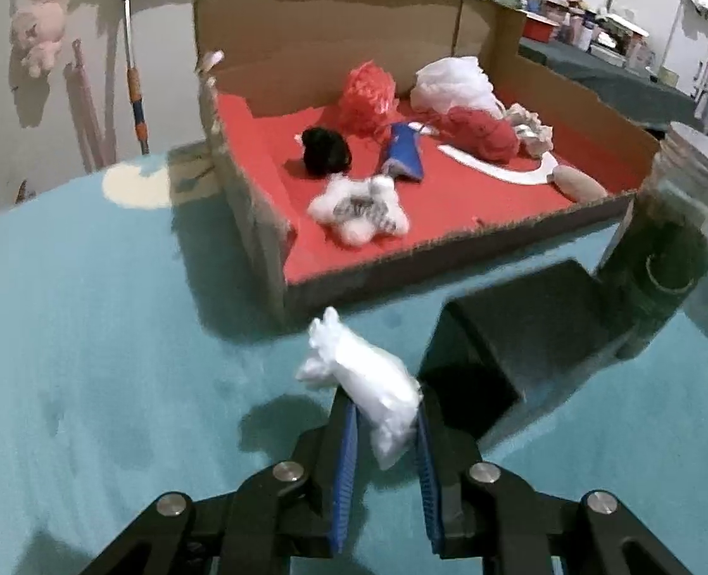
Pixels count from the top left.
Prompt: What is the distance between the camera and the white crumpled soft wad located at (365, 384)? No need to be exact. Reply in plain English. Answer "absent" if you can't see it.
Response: Looks like 0.11 m.

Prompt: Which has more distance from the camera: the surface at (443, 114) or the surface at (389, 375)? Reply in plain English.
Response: I think the surface at (443, 114).

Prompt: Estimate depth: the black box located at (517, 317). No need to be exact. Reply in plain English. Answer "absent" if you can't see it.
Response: About 0.11 m.

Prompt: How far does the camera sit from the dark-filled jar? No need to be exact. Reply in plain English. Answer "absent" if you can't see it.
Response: 0.13 m.

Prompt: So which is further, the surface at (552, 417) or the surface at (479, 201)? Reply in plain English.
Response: I'd go with the surface at (479, 201).

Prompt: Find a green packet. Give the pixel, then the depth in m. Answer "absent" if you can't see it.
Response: absent

